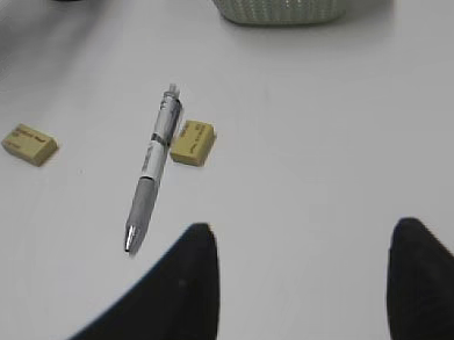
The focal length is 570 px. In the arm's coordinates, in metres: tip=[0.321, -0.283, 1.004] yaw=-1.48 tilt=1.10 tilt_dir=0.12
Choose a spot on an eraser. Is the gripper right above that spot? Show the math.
Eraser: pixel (34, 146)
Going straight down, the gripper lands: below the picture
Gap right in the picture: about -0.198 m
Gap up in the picture: about 0.201 m
Picture right, in the arm's axes = (cos(yaw), sin(yaw)) = (cos(-1.48), sin(-1.48)) = (0.091, -0.996)
Picture up, in the arm's axes = (-sin(yaw), cos(yaw)) = (0.996, 0.091)
Move = gap right * picture right + gap up * picture up = -0.198 * (0.091, -0.996) + 0.201 * (0.996, 0.091) = (0.182, 0.215) m
Target = tip + move = (0.321, -0.283) + (0.182, 0.215) = (0.503, -0.068) m
Distance to move = sqrt(0.182^2 + 0.215^2) = 0.282 m
Lined up (within 0.02 m)? 0.282 >= 0.02, so no
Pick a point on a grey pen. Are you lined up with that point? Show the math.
Grey pen: pixel (171, 108)
Going straight down, the gripper lands: below the picture
Gap right in the picture: about -0.107 m
Gap up in the picture: about 0.237 m
Picture right, in the arm's axes = (cos(yaw), sin(yaw)) = (cos(-1.48), sin(-1.48)) = (0.091, -0.996)
Picture up, in the arm's axes = (-sin(yaw), cos(yaw)) = (0.996, 0.091)
Move = gap right * picture right + gap up * picture up = -0.107 * (0.091, -0.996) + 0.237 * (0.996, 0.091) = (0.226, 0.128) m
Target = tip + move = (0.321, -0.283) + (0.226, 0.128) = (0.547, -0.155) m
Distance to move = sqrt(0.226^2 + 0.128^2) = 0.260 m
Lined up (within 0.02 m)? 0.260 >= 0.02, so no
